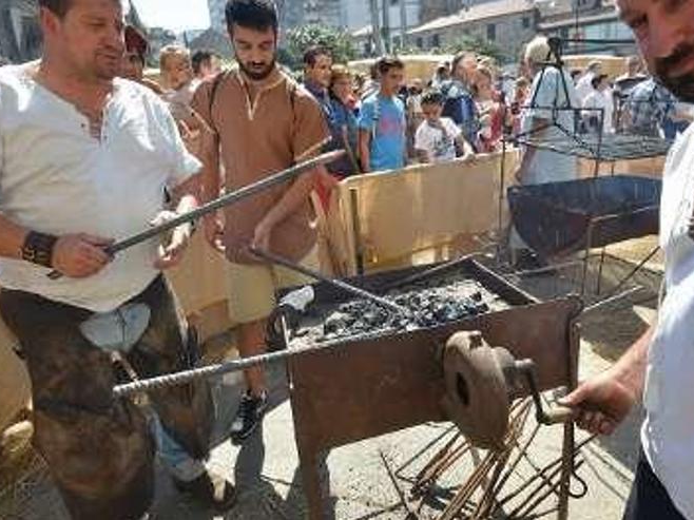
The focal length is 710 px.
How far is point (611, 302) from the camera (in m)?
2.589
